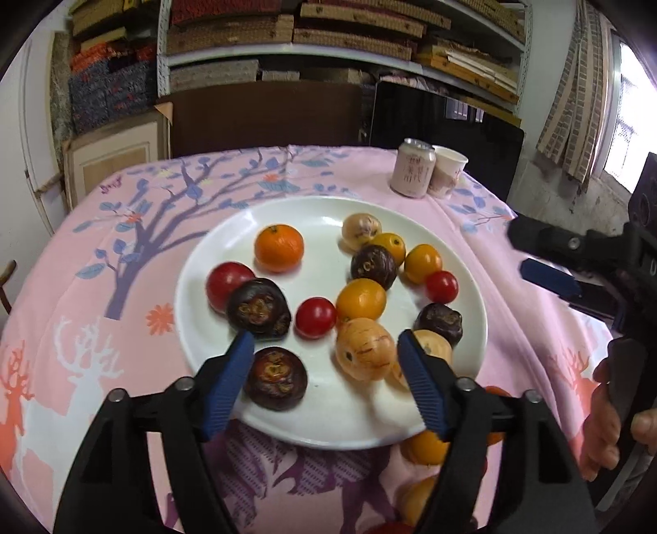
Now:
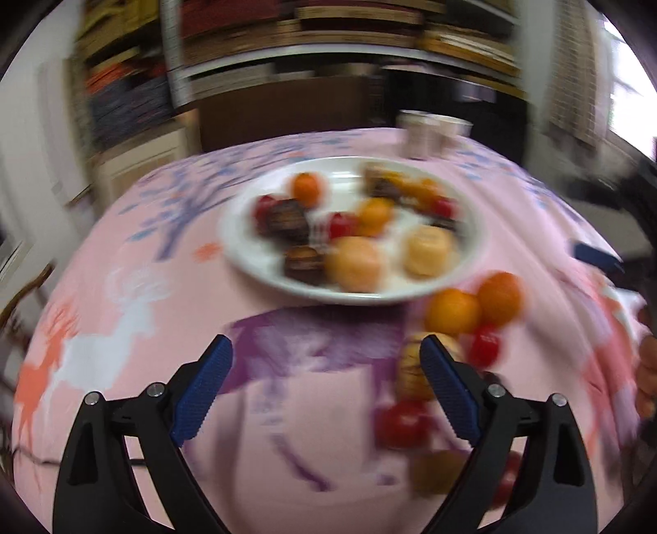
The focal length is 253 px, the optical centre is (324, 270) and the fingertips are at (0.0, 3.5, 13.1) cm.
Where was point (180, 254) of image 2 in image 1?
[130, 315]
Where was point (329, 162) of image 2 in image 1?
[311, 204]
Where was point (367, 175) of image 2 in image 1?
[356, 234]
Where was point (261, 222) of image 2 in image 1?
[222, 306]
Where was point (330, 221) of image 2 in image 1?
[309, 312]
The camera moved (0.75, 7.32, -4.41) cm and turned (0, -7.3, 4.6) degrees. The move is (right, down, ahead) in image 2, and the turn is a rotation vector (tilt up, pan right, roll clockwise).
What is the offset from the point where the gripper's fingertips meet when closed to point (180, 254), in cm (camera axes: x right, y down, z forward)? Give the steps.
Same point in image 1: (130, 315)
Lens distortion: too large to triangulate
Estimated depth ≈ 24.8 cm
Right of the camera ≈ -16.0 cm
Down from the camera ≈ -1.8 cm
Offset = (right, down, depth) − fingertips = (-16.0, -1.8, 24.8) − (0.0, 3.5, 13.1) = (-16.0, -5.3, 11.7) cm
Would closing now pinch that exact spot? no
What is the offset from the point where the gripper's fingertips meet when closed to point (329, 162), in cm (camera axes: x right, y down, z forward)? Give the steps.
Same point in image 1: (311, 204)
Lens distortion: too large to triangulate
Estimated depth ≈ 32.6 cm
Right of the camera ≈ 0.7 cm
Down from the camera ≈ -14.9 cm
Offset = (right, down, depth) − fingertips = (0.7, -14.9, 32.6) − (0.0, 3.5, 13.1) = (0.7, -18.4, 19.5) cm
Would closing now pinch that exact spot? no
